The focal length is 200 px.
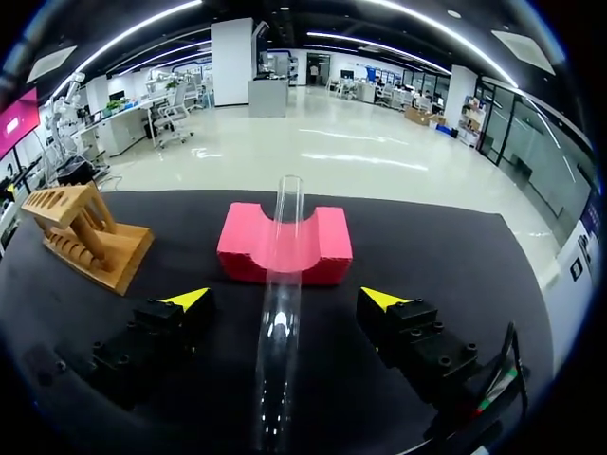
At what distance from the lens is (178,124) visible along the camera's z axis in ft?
8.804

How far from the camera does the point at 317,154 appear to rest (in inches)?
85.58

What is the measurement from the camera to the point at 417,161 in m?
2.327

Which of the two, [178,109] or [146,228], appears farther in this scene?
[178,109]

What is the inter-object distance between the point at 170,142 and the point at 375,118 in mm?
3930

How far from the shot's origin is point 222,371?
8.8 centimetres

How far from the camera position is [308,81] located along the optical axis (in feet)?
16.561

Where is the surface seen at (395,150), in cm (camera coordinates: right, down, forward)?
(150.9, -103.2, 251.9)

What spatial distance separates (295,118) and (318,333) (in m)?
3.662

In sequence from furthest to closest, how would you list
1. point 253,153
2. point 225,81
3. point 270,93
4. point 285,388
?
point 225,81 > point 270,93 > point 253,153 > point 285,388

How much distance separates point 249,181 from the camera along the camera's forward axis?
1.715m

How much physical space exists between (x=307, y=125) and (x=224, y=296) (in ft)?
10.667

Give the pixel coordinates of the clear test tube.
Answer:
[278, 332]

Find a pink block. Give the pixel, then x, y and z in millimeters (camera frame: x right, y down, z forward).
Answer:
(251, 249), at (-23, 17, 117)

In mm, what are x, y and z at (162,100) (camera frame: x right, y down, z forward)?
(-2133, -1992, 2368)

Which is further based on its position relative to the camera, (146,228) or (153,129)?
(153,129)

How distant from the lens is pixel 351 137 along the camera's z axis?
268.0 cm

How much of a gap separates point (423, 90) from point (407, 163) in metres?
4.751

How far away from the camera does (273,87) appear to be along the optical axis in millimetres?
2901
